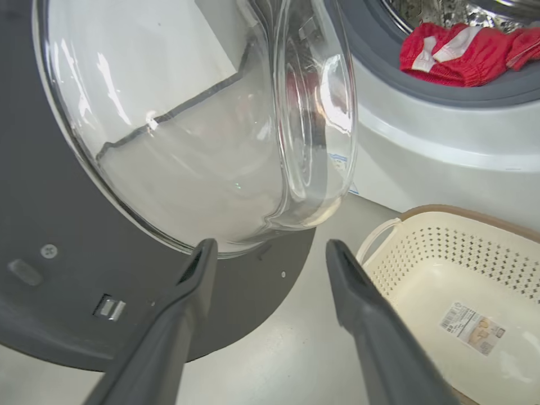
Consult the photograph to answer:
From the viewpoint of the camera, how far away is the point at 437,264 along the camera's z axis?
48.1 cm

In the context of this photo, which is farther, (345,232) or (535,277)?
(345,232)

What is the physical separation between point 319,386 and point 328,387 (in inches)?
0.64

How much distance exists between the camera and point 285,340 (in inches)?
21.96

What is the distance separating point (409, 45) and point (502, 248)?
303mm

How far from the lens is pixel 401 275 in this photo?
463 mm

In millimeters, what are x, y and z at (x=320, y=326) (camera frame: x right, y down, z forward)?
(100, 245, 545)

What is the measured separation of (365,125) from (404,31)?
0.445 ft

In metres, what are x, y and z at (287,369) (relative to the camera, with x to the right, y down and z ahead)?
(0.032, 0.318, 0.522)

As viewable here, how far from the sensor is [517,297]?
1.351 ft

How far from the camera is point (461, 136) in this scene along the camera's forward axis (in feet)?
1.134

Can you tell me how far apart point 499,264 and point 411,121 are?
248 mm

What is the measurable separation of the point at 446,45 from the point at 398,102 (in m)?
0.097

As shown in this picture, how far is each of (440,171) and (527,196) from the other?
105 mm

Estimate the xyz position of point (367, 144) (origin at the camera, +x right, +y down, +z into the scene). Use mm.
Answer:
(167, -99, 477)

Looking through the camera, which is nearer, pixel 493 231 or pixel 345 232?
pixel 493 231

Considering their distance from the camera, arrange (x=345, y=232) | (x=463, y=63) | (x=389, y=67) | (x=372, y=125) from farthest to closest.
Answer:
(x=345, y=232) → (x=372, y=125) → (x=389, y=67) → (x=463, y=63)

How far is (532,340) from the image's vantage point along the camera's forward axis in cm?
38.4

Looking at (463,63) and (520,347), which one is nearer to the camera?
(463,63)

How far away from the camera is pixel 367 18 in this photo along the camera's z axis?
0.355m

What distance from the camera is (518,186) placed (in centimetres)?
32.5

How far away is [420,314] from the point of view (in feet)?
1.563

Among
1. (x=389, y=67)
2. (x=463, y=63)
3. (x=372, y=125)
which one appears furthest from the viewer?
(x=372, y=125)
